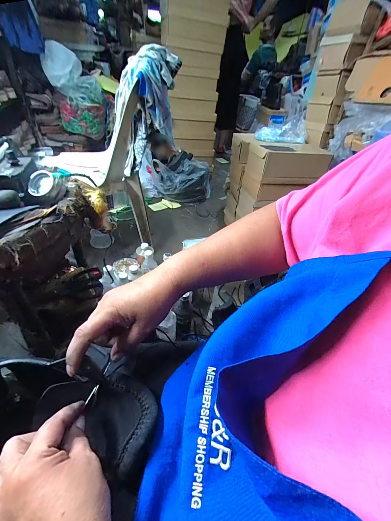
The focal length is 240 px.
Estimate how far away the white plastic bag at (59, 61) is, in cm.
129.4
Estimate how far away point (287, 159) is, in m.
1.067
